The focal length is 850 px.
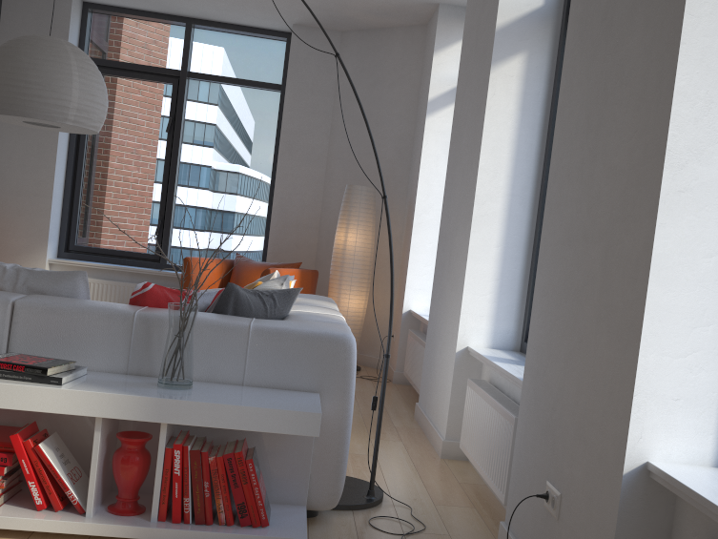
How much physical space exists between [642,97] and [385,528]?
1.85m

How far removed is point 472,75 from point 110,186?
181 inches

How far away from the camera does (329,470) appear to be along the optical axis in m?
3.13

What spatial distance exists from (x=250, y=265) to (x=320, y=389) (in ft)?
13.8

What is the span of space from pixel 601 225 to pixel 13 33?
22.1 feet

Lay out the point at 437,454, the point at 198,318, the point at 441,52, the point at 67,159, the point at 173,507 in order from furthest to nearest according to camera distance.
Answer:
the point at 67,159
the point at 441,52
the point at 437,454
the point at 198,318
the point at 173,507

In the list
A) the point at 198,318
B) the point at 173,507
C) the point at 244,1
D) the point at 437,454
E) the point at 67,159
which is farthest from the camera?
the point at 67,159

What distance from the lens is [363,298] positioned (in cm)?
709

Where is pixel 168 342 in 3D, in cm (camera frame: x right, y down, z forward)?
(-64, 25, 290)

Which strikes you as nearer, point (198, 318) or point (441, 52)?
point (198, 318)

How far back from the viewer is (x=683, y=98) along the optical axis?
2.07 m

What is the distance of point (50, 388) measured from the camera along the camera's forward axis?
269cm

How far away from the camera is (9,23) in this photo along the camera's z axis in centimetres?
770

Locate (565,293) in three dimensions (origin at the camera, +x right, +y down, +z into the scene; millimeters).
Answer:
(672, 77, 2712)

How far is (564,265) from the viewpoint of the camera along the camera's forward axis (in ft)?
9.07

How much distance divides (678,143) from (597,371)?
675mm

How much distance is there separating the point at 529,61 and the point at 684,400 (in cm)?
266

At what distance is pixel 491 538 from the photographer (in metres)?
3.20

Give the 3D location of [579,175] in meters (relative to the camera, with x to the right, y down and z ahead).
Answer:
(0.72, -0.31, 2.72)

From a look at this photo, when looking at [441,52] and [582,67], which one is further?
[441,52]

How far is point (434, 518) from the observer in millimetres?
3374

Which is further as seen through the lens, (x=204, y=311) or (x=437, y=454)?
(x=437, y=454)

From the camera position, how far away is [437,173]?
6659 millimetres
